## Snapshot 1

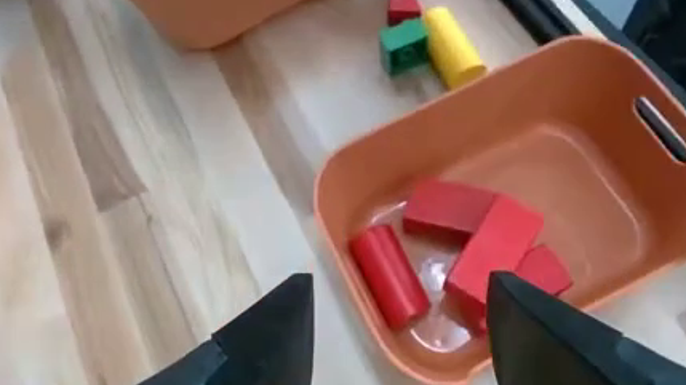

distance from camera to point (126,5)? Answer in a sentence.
The distance between the lens and point (126,5) is 47.3 cm.
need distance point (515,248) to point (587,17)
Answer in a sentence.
The segment joining point (515,248) and point (587,17) has a length of 21.1 cm.
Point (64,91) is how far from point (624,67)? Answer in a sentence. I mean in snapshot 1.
Between point (624,67) and point (64,91), the distance is 42.6 cm.
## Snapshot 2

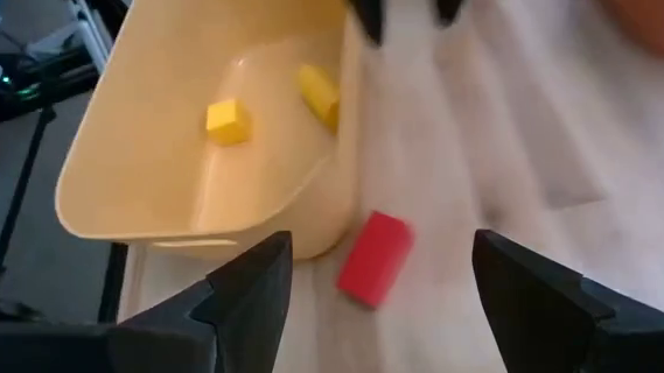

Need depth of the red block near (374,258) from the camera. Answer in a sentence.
The red block near (374,258) is at a depth of 25.6 cm.
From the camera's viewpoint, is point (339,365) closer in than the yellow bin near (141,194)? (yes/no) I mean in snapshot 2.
Yes
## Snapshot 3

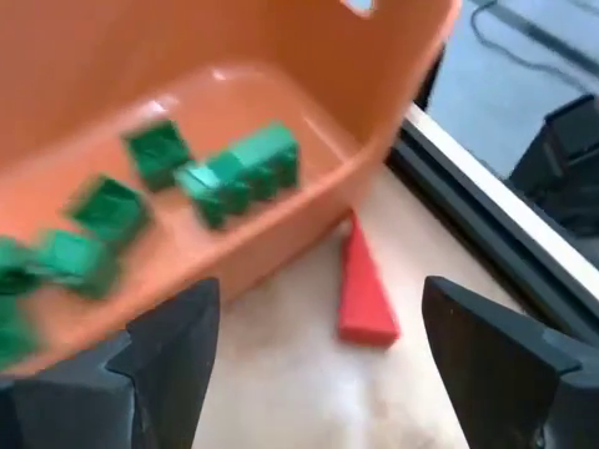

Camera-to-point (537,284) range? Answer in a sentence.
Measured from the camera, point (537,284) is 18.3 cm away.
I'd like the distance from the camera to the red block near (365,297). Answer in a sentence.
The camera sees the red block near (365,297) at a depth of 16.9 cm.
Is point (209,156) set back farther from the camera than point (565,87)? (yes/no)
No
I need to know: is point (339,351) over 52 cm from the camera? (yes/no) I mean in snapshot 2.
No
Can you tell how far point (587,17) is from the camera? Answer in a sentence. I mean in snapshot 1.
In camera coordinates, point (587,17) has a depth of 40.2 cm.
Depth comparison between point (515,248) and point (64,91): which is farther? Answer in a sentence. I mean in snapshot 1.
Between point (515,248) and point (64,91), the object deeper in the scene is point (64,91).
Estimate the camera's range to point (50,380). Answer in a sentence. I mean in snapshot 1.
Point (50,380) lies at roughly 34.8 cm from the camera.
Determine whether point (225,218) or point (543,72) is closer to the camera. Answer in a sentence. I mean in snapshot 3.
For point (225,218) versus point (543,72), closer to the camera is point (225,218).
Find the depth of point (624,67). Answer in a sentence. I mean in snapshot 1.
Looking through the camera, point (624,67) is about 30.2 cm away.
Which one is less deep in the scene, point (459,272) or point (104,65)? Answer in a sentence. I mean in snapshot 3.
From the camera's viewpoint, the closer of point (459,272) and point (104,65) is point (459,272).
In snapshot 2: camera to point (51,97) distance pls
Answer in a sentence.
Point (51,97) is at a depth of 53.3 cm.
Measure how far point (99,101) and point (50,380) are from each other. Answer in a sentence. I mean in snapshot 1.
Point (99,101) and point (50,380) sit about 22.3 cm from each other.
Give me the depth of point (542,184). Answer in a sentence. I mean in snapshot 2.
Point (542,184) has a depth from the camera of 26.7 cm.
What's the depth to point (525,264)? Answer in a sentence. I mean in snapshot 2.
Measured from the camera, point (525,264) is 8.0 cm away.
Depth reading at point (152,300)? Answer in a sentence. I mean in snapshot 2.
The depth of point (152,300) is 33.8 cm.
